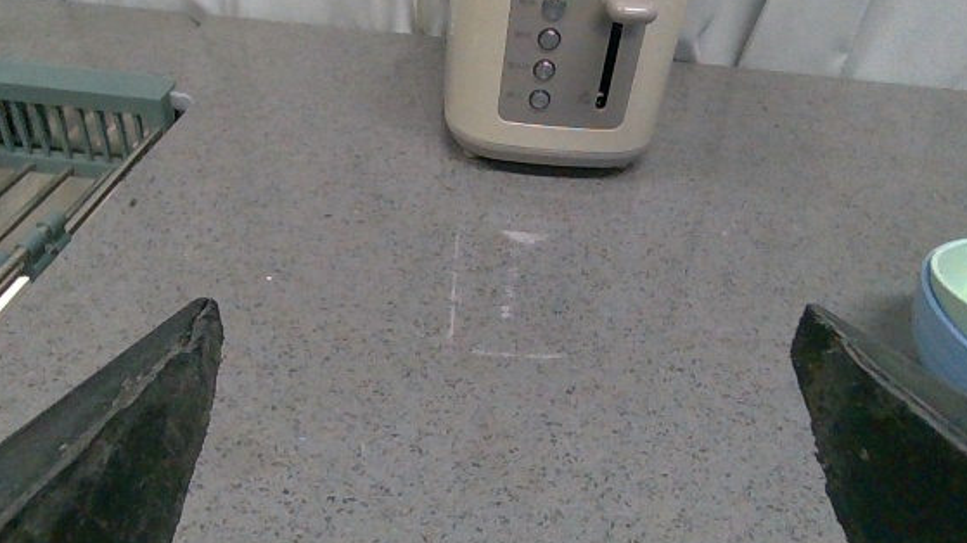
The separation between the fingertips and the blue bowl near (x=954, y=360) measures 12.2 inches.
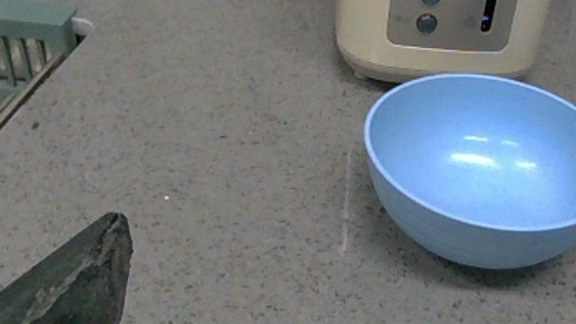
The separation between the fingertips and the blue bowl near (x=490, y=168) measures 12.8 inches.
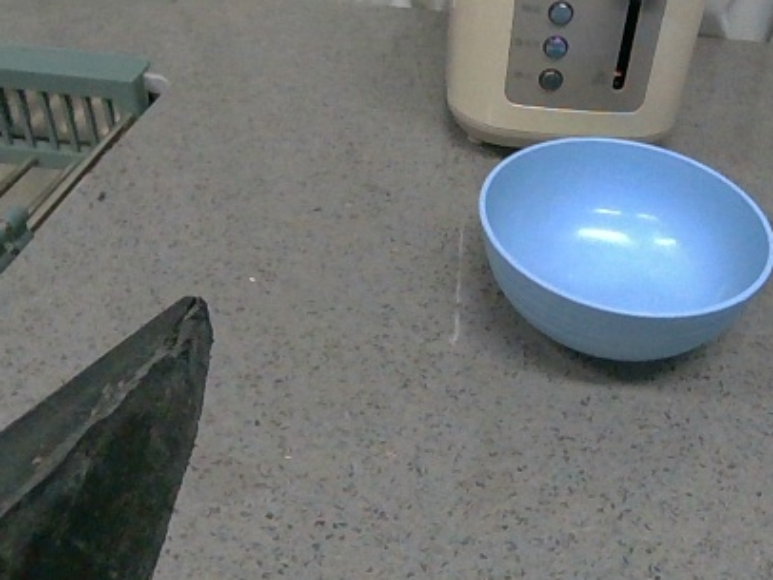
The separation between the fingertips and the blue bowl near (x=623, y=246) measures 12.8 inches.
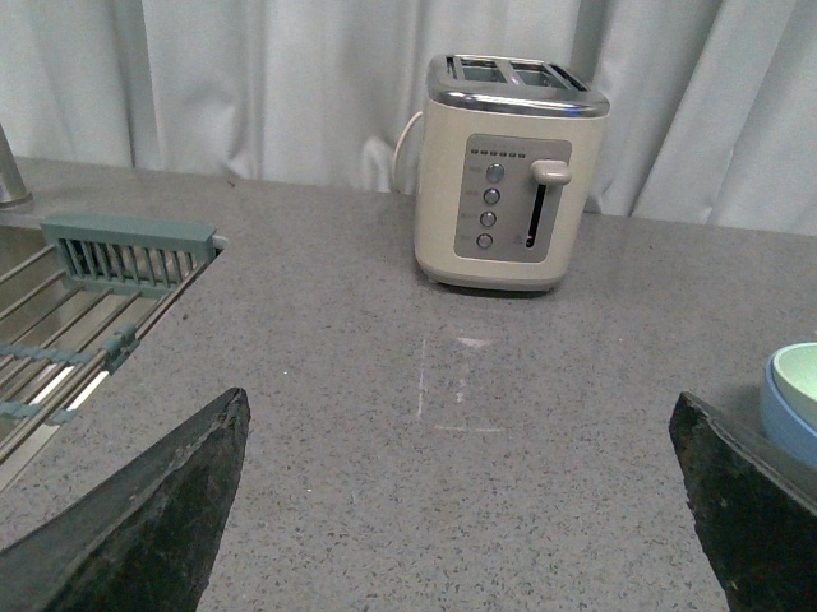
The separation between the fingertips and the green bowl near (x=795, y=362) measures 15.1 inches.
